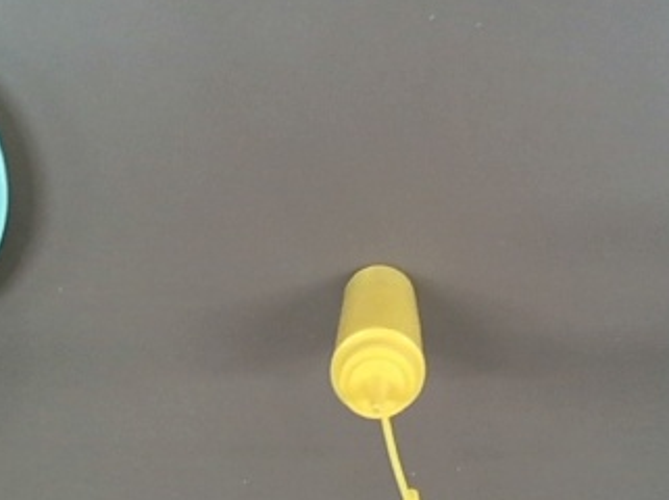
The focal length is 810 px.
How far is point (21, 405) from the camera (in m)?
0.57
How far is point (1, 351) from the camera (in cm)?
56.0
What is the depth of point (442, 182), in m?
0.52
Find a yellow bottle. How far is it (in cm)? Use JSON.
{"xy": [380, 369], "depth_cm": 39.6}
